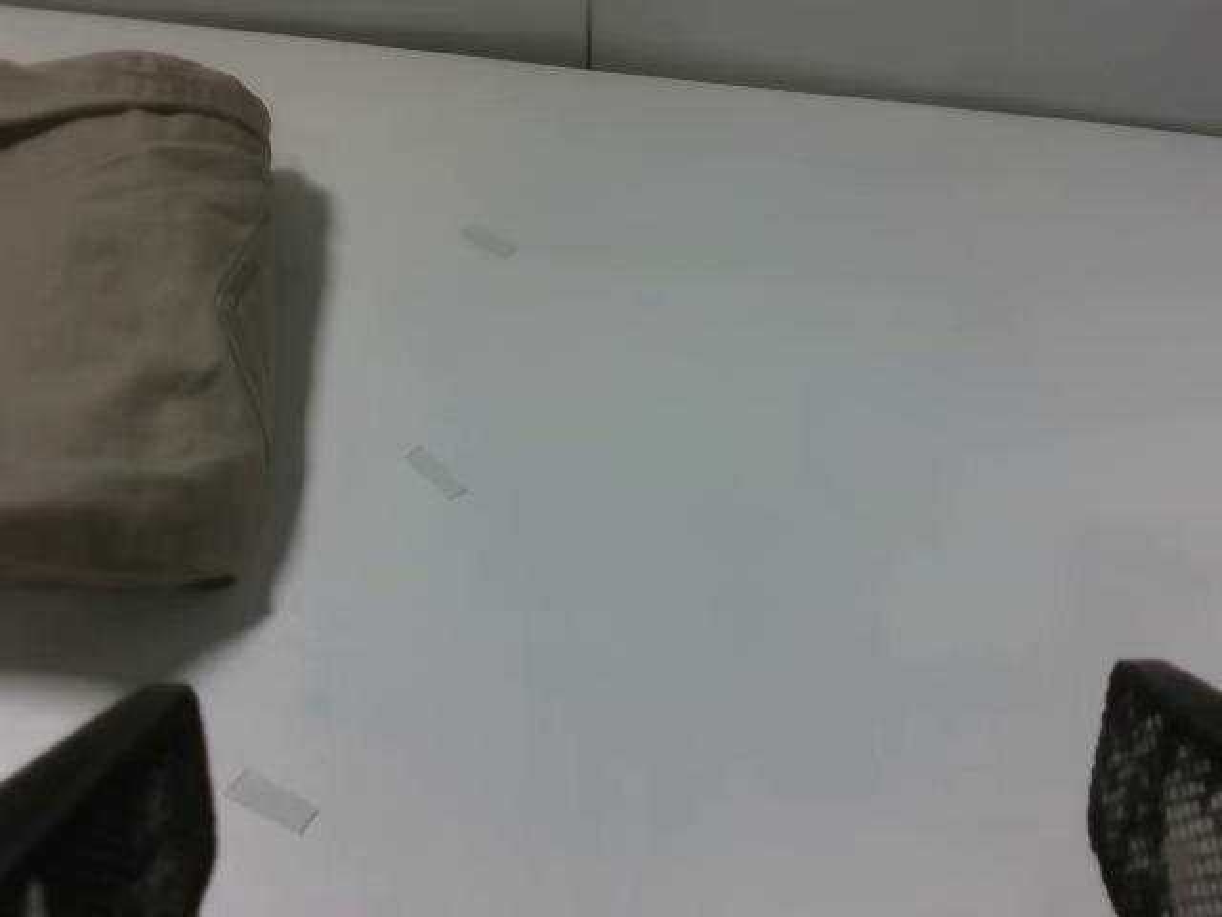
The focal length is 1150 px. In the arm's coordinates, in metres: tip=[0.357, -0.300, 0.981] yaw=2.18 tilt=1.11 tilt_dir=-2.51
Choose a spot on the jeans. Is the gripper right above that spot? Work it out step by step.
Jeans: pixel (125, 325)
Where the gripper would land: below the picture
Offset right in the picture ≈ -0.182 m
Offset up in the picture ≈ 0.254 m
Picture right, in the arm's axes = (cos(yaw), sin(yaw)) = (cos(2.18), sin(2.18)) = (-0.572, 0.820)
Picture up, in the arm's axes = (-sin(yaw), cos(yaw)) = (-0.820, -0.572)
Move = offset right × picture right + offset up × picture up = -0.182 × (-0.572, 0.820) + 0.254 × (-0.820, -0.572) = (-0.104, -0.295) m
Goal = tip + move = (0.357, -0.300) + (-0.104, -0.295) = (0.253, -0.595) m
Length of the move = √((-0.104)² + (-0.295)²) = 0.313 m
Lined up (within 0.02 m)? 0.313 ≥ 0.02, so no
